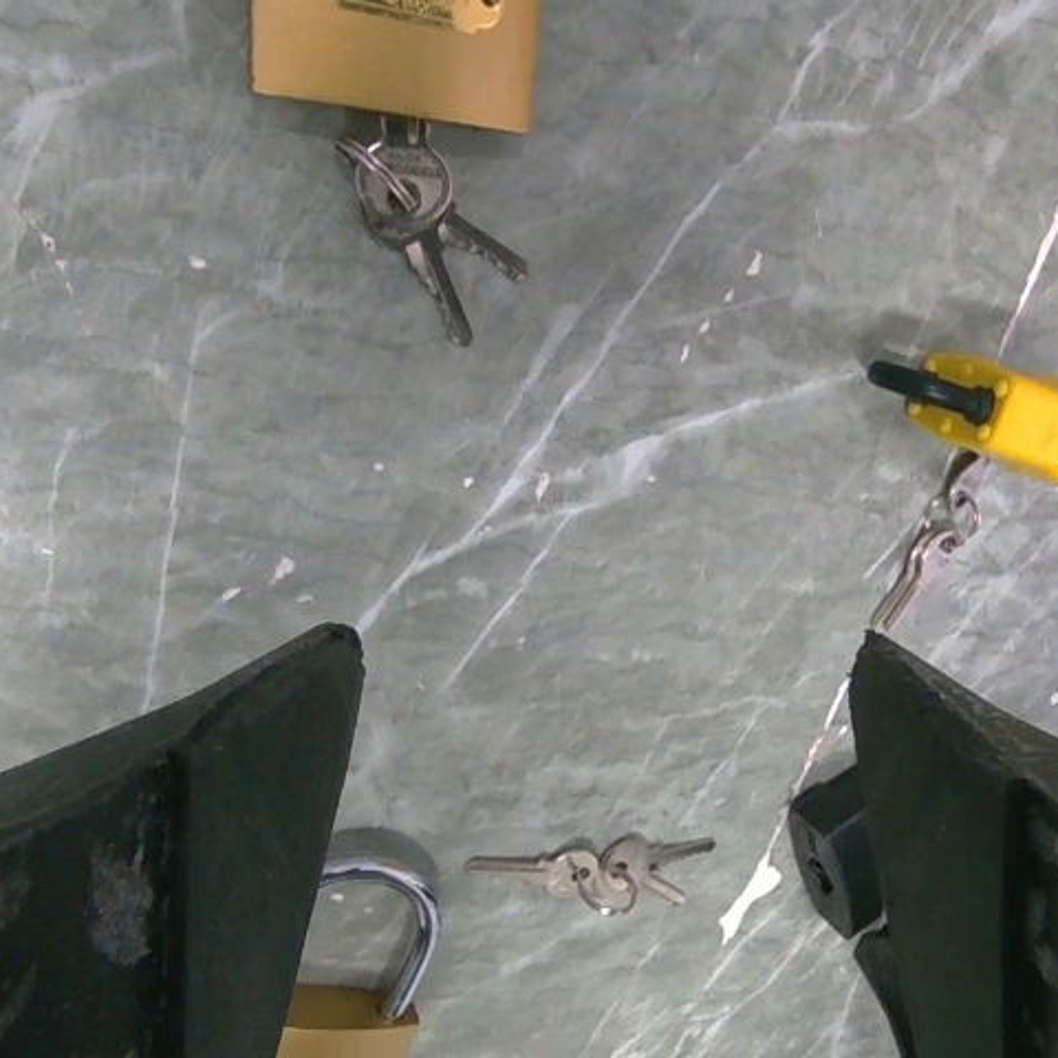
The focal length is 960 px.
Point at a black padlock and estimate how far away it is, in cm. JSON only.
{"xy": [829, 843], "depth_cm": 31.7}
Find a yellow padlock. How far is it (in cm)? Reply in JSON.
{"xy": [1019, 417], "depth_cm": 26.0}
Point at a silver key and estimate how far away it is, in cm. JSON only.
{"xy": [635, 858], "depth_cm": 31.4}
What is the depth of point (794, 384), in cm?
27.7
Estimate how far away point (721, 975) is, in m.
0.357
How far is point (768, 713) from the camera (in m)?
0.319
